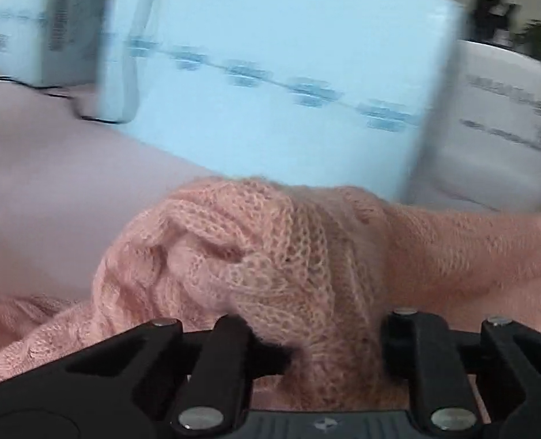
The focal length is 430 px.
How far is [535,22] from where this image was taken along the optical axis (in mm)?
3024

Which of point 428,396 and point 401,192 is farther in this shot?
point 401,192

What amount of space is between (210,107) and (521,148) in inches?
18.39

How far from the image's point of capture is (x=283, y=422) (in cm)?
6.3

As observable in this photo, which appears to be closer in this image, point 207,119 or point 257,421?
point 257,421

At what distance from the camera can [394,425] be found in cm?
6.0

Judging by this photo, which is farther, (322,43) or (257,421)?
(322,43)

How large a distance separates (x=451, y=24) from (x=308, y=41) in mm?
160

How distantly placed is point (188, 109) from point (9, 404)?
1.747 feet

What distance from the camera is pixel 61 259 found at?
0.34 m

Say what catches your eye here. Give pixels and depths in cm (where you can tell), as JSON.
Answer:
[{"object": "white sack", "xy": [515, 122], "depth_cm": 59.5}, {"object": "pink cable-knit sweater", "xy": [268, 260]}, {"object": "pink table", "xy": [37, 185], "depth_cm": 43.8}]

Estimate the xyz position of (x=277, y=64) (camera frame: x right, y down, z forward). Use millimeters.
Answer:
(5, -179, 479)

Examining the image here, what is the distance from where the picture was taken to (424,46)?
1.309 feet

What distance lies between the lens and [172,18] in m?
0.52

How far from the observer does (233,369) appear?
0.08 meters

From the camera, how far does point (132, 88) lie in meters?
0.59

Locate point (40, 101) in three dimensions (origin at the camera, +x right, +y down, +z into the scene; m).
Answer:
(-0.420, -0.202, 0.678)
